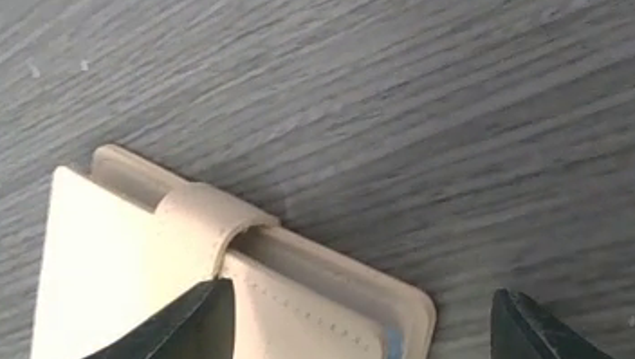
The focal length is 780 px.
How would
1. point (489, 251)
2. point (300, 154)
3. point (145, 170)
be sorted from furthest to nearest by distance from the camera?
point (145, 170) → point (300, 154) → point (489, 251)

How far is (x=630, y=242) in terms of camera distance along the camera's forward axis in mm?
135

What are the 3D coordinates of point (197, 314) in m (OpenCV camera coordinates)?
(-0.019, 0.022, 0.127)

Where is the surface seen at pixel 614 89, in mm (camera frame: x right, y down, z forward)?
(52, -16, 133)

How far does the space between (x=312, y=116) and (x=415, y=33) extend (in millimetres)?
30

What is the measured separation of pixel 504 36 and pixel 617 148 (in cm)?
2.9

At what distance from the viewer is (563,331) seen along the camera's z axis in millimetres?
115

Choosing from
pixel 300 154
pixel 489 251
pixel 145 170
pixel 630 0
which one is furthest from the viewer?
pixel 145 170

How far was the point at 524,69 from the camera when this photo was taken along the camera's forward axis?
0.142 metres

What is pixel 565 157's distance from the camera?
5.50 inches

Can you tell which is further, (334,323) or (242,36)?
(242,36)

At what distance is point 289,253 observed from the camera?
0.547 feet

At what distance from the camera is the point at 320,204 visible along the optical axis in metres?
0.173

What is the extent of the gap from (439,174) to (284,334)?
0.150ft

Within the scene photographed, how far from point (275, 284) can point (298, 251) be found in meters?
0.011

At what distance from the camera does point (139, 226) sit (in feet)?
0.602

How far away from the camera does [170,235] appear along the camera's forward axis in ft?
0.572

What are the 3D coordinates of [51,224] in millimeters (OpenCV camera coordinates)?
(-68, 12, 204)

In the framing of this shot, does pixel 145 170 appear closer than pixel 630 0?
No

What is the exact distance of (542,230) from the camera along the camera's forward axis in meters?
0.144

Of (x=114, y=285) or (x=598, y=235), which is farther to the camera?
(x=114, y=285)

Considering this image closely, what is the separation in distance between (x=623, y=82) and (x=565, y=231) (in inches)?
1.14

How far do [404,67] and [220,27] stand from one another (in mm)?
49
